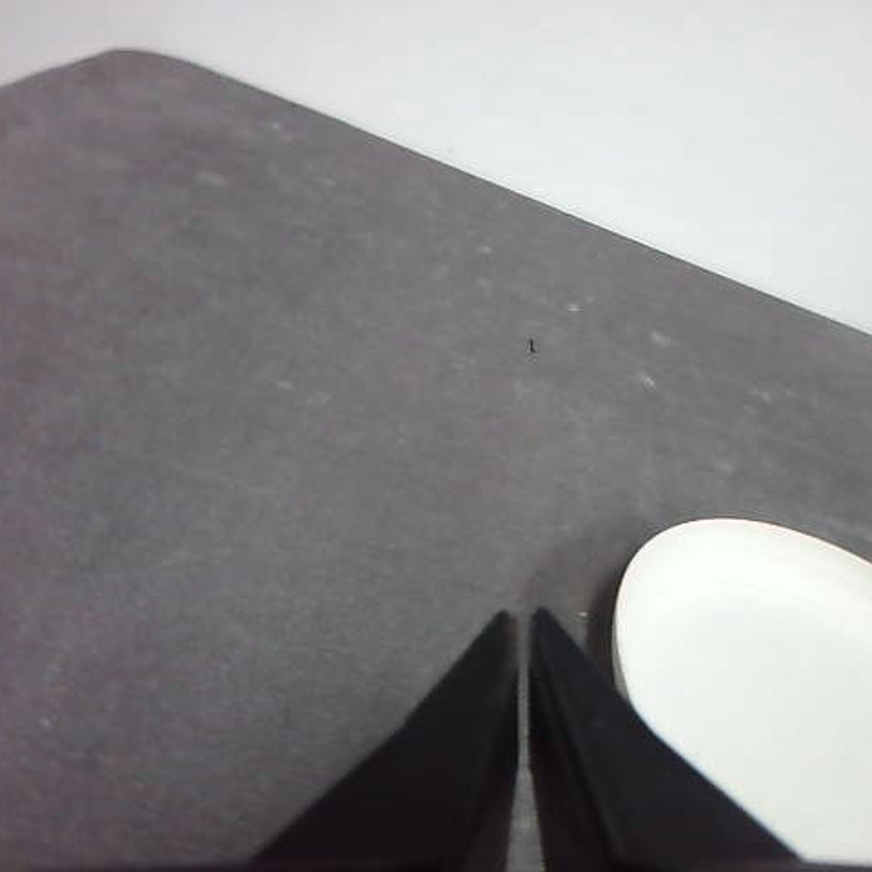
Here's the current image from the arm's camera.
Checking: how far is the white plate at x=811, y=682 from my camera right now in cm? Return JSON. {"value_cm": 33.4}
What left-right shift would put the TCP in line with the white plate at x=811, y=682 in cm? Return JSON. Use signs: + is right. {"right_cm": 11.5}
